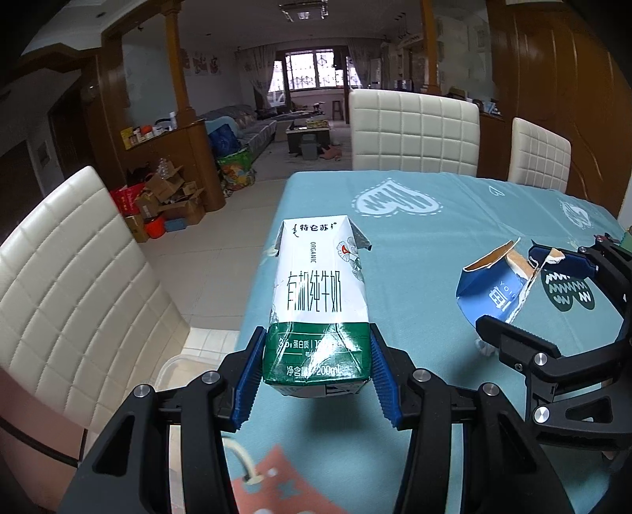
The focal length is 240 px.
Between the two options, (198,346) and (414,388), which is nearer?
(414,388)

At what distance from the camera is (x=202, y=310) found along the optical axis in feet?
4.108

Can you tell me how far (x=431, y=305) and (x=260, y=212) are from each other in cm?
192.3

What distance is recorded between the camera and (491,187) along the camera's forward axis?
1.521 ft

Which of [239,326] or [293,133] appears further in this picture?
[293,133]

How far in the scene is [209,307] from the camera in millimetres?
1267

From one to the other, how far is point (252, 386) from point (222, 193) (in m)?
2.362

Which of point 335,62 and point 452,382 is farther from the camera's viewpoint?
point 335,62

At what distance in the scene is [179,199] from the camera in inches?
72.72

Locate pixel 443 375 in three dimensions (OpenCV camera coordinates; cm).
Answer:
(11.4, 9.6, 18.1)

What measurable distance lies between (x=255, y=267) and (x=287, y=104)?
4.970 m

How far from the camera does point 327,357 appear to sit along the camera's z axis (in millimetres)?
98

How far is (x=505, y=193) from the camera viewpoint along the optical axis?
0.442 m

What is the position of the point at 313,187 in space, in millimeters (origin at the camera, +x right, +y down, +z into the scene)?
(-6, -167, 479)

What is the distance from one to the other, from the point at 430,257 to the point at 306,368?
26.1cm

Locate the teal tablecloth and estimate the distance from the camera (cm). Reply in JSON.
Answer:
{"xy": [431, 253], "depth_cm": 30.1}

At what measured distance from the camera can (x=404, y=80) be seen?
317.3 centimetres

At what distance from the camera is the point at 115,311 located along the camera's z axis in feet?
1.157
